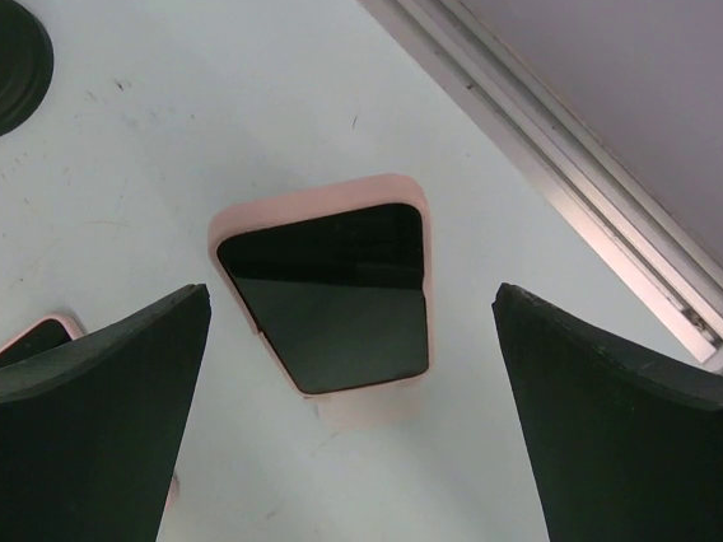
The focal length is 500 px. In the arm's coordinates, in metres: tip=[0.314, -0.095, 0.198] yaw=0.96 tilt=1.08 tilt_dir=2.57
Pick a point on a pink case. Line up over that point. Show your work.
Pink case: at (376, 191)
Where the gripper would land: (362, 306)
Gap right in the image ≈ 0.008 m
Gap up in the image ≈ 0.032 m
Image right, in the arm's axes = (cos(yaw), sin(yaw)) = (cos(0.96), sin(0.96)) = (0.574, 0.819)
Image up, in the arm's axes = (-sin(yaw), cos(yaw)) = (-0.819, 0.574)
Move = gap right * image right + gap up * image up = 0.008 * (0.574, 0.819) + 0.032 * (-0.819, 0.574) = (-0.022, 0.025) m
Goal = tip + move = (0.314, -0.095) + (-0.022, 0.025) = (0.292, -0.070) m
Length of the move = sqrt((-0.022)^2 + 0.025^2) = 0.033 m
Lined up before moving (within 0.02 m)? 0.033 >= 0.02, so no
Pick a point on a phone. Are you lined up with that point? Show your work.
Phone: at (56, 331)
Where the gripper would land: (362, 306)
Gap right in the image ≈ -0.212 m
Gap up in the image ≈ -0.006 m
Image right, in the arm's axes = (cos(yaw), sin(yaw)) = (cos(0.96), sin(0.96)) = (0.574, 0.819)
Image up, in the arm's axes = (-sin(yaw), cos(yaw)) = (-0.819, 0.574)
Move = gap right * image right + gap up * image up = -0.212 * (0.574, 0.819) + (-0.006) * (-0.819, 0.574) = (-0.117, -0.177) m
Goal = tip + move = (0.314, -0.095) + (-0.117, -0.177) = (0.197, -0.272) m
Length of the move = sqrt((-0.117)^2 + (-0.177)^2) = 0.212 m
Lined up (within 0.02 m)? 0.212 >= 0.02, so no
